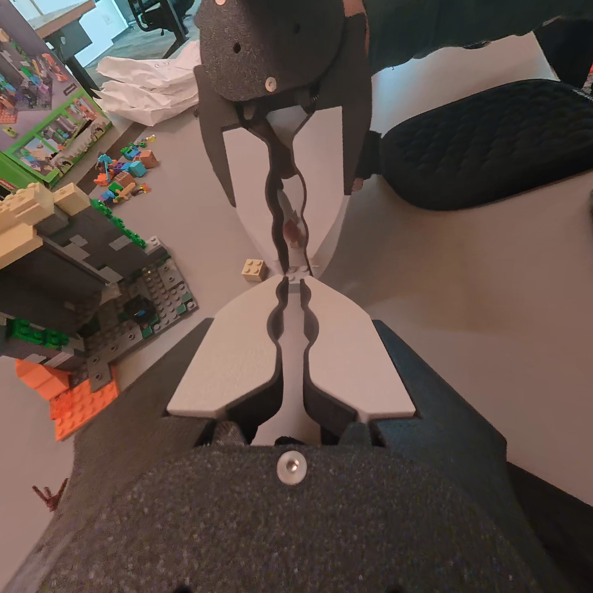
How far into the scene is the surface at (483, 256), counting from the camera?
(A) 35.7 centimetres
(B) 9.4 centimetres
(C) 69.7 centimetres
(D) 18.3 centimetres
D
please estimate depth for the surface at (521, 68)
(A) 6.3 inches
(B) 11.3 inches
B
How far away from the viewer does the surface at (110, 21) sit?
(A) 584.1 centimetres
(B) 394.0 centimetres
B
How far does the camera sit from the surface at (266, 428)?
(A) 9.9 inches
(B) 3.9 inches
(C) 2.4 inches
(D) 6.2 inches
D
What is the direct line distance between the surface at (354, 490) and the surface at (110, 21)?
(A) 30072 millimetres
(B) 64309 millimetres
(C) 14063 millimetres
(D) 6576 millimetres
D
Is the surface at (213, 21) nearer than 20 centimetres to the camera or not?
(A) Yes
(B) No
A
